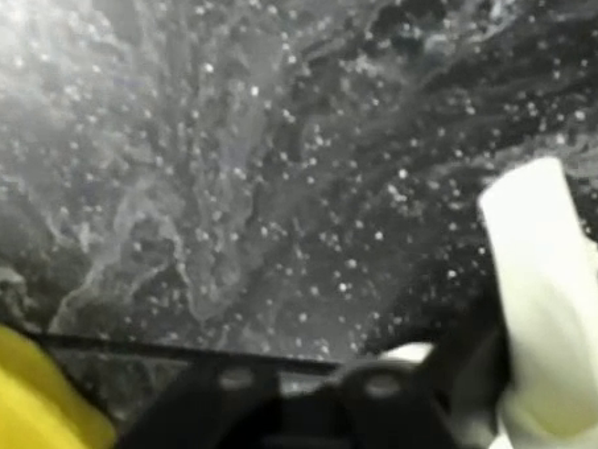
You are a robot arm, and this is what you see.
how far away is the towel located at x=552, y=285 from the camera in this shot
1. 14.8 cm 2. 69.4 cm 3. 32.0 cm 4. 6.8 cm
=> 1
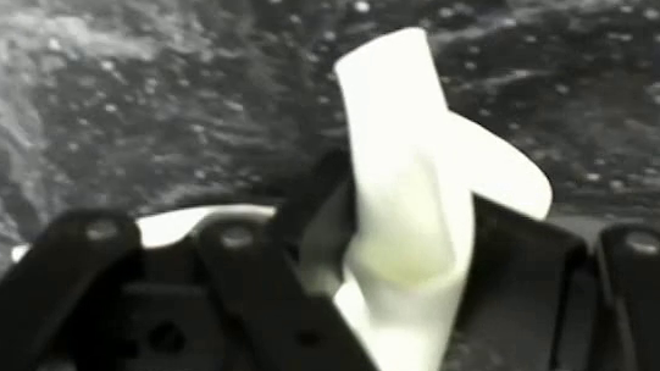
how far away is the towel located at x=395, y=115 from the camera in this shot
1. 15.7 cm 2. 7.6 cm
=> 1
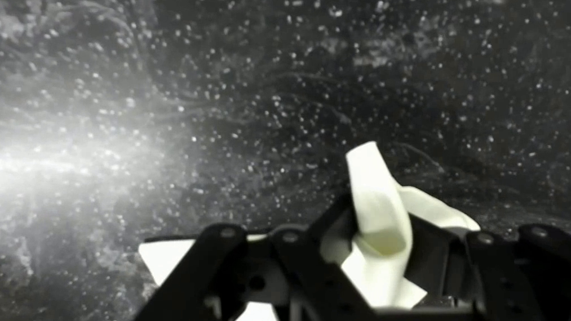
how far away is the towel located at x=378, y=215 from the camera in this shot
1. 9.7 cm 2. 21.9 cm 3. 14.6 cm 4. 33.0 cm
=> 3
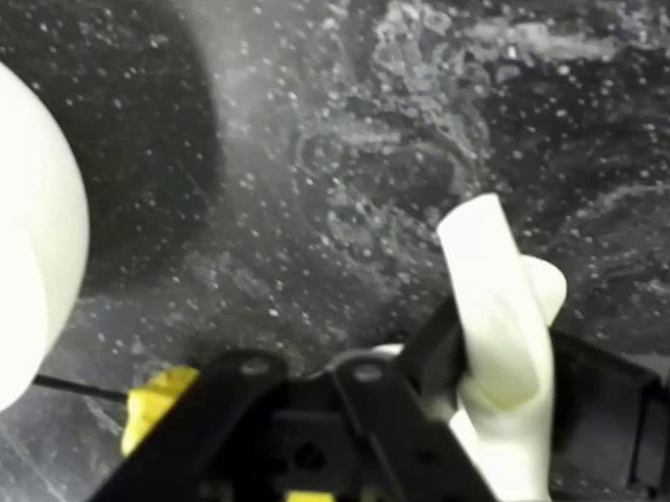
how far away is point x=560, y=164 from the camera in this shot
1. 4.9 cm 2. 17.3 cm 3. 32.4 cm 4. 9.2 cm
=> 2
